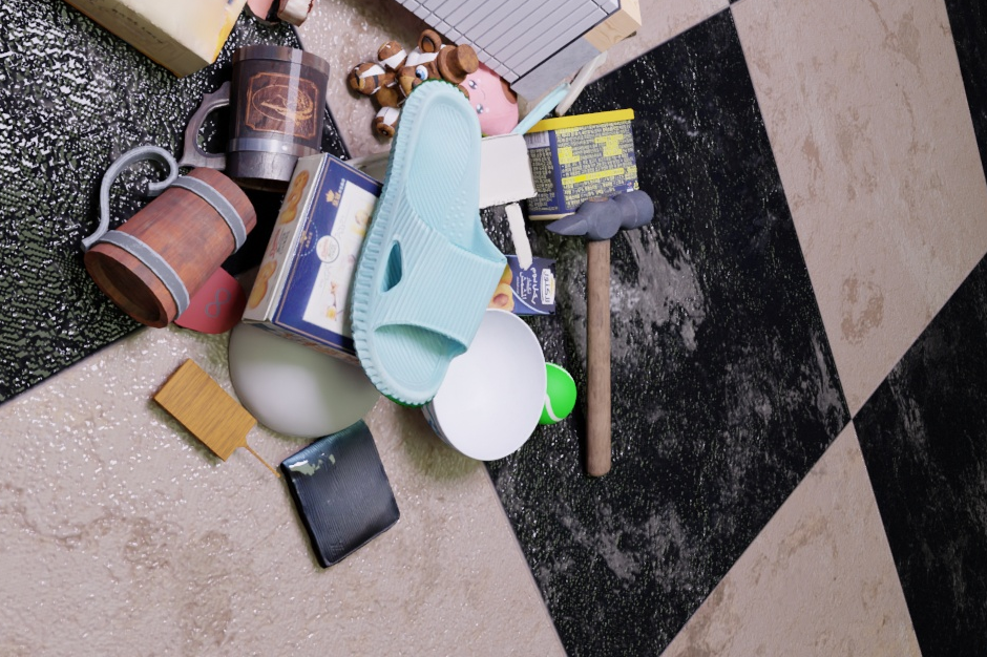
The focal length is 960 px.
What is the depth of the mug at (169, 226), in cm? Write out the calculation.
Opposite edges: (221, 173), (113, 301)
Real span across the view ≈ 13.0 cm
Span in pixels = √((221 - 113)² + (301 - 173)²) = 167 px
Depth = focal length × real span / span in pixels = 960 × 13.0 / 167 = 74.7 cm
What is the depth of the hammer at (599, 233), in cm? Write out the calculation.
Opposite edges: (638, 189), (590, 476)
Real span across the view ≈ 31.7 cm
Span in pixels = √((638 - 590)² + (476 - 189)²) = 291 px
Depth = focal length × real span / span in pixels = 960 × 31.7 / 291 = 104.6 cm
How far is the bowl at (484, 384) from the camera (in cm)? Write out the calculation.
Opposite edges: (532, 331), (452, 448)
Real span across the view ≈ 13.9 cm
Span in pixels = √((532 - 452)² + (448 - 331)²) = 142 px
Depth = focal length × real span / span in pixels = 960 × 13.9 / 142 = 94.0 cm
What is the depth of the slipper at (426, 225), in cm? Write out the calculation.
Opposite edges: (468, 100), (383, 395)
Real span across the view ≈ 25.1 cm
Span in pixels = √((468 - 383)² + (395 - 100)²) = 307 px
Depth = focal length × real span / span in pixels = 960 × 25.1 / 307 = 78.5 cm
